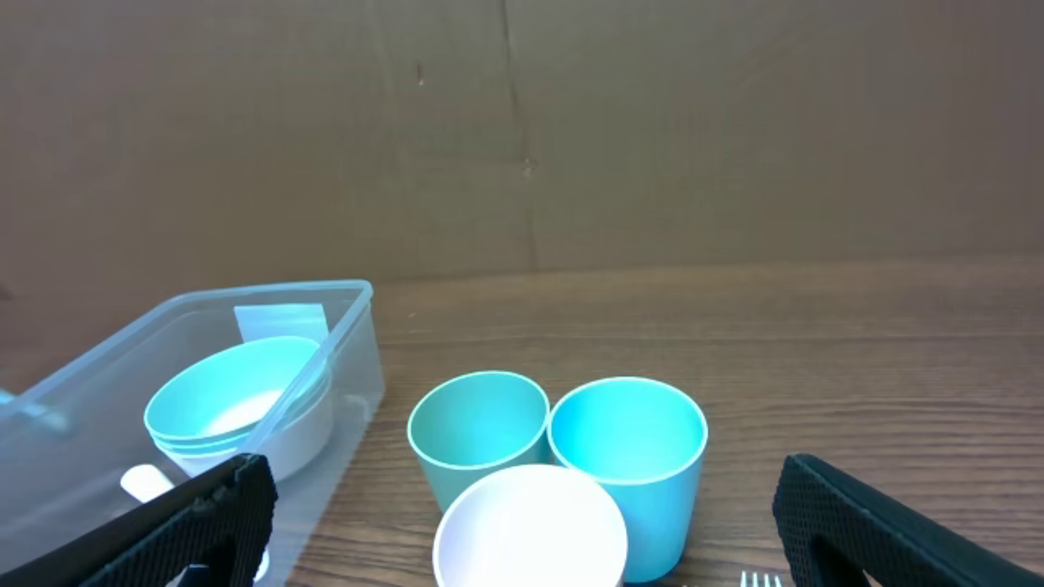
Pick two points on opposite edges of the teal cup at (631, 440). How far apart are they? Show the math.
True span ≈ 8.6 cm
Endpoints: (597, 382), (686, 534)
Apparent span = sqrt((686 - 597)^2 + (534 - 382)^2) = 176 px
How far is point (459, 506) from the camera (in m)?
0.223
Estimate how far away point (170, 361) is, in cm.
42.6
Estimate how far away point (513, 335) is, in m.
0.520
